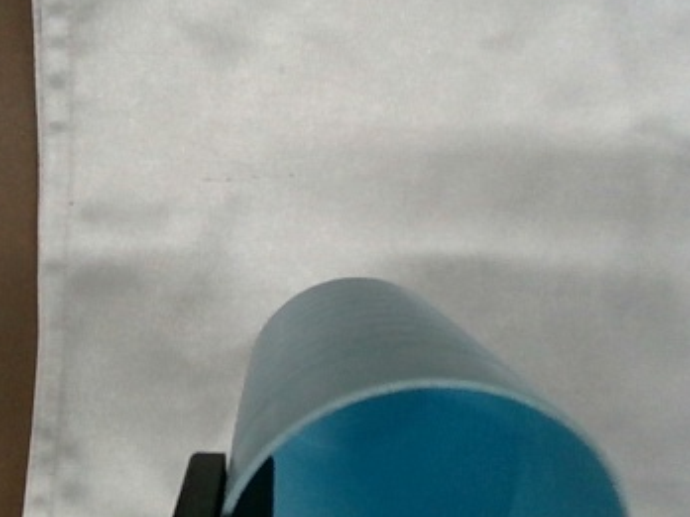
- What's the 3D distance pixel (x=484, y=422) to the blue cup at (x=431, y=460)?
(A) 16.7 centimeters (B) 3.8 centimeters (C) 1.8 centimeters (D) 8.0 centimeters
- C
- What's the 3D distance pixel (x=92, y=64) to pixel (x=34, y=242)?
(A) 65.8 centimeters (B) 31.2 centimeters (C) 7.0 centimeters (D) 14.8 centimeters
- C
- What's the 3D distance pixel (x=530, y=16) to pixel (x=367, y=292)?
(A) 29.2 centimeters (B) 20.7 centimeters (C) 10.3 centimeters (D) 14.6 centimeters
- D
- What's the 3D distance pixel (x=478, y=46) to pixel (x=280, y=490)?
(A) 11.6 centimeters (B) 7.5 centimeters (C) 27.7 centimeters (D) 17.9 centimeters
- D
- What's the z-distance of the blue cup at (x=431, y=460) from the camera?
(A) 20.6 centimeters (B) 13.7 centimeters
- A
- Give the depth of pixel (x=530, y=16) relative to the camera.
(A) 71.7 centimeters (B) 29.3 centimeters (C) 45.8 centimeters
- B
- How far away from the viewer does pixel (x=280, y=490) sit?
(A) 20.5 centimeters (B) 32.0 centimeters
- A
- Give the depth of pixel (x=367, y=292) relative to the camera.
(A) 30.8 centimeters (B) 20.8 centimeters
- B
